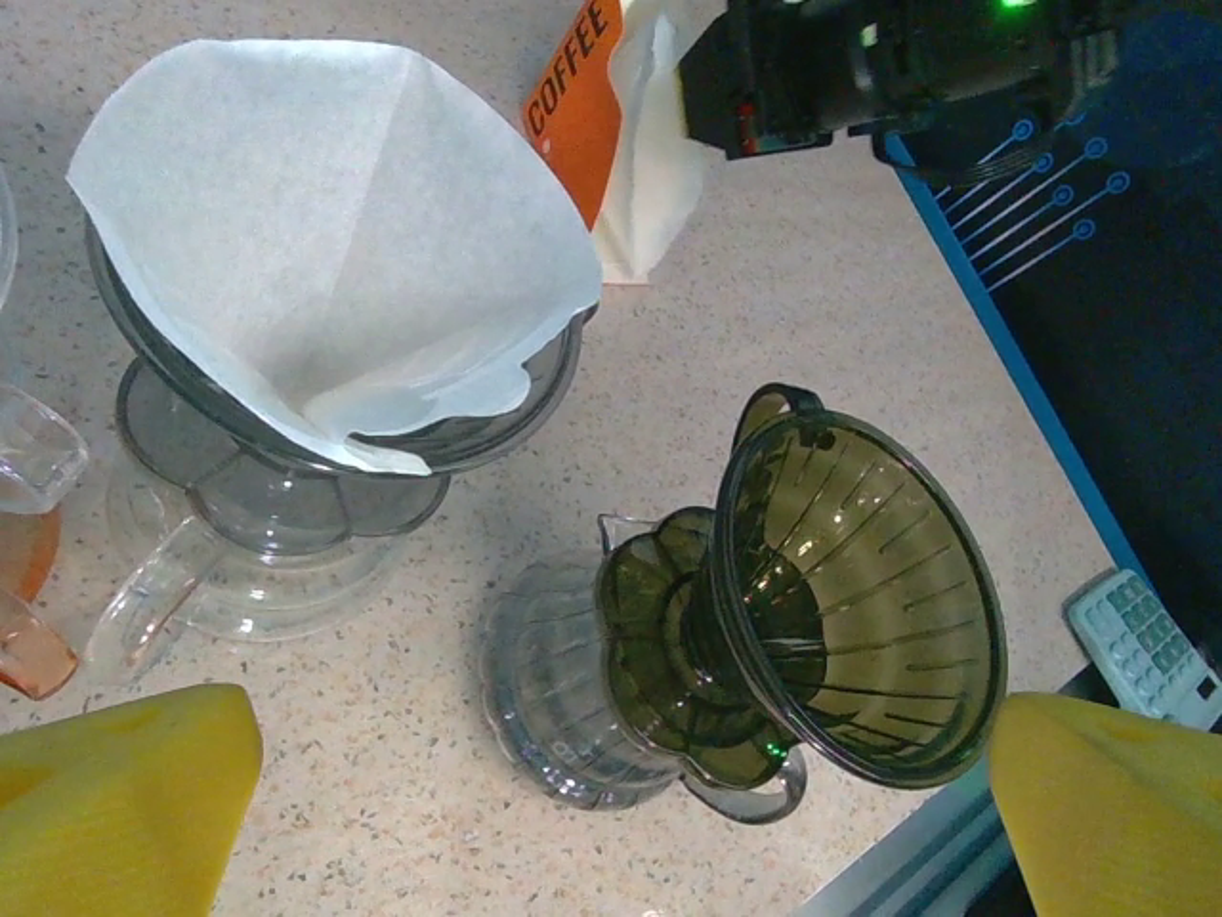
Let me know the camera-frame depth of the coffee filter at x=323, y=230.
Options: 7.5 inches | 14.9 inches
7.5 inches
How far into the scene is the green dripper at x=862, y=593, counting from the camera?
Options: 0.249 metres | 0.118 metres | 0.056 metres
0.249 metres
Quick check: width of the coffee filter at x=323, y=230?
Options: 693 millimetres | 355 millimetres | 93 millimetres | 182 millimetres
93 millimetres
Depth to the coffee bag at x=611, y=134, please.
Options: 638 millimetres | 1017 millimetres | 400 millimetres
400 millimetres
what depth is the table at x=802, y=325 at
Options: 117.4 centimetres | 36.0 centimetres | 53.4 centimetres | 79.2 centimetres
53.4 centimetres
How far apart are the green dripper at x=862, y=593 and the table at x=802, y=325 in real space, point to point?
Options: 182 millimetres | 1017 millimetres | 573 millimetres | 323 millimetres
323 millimetres
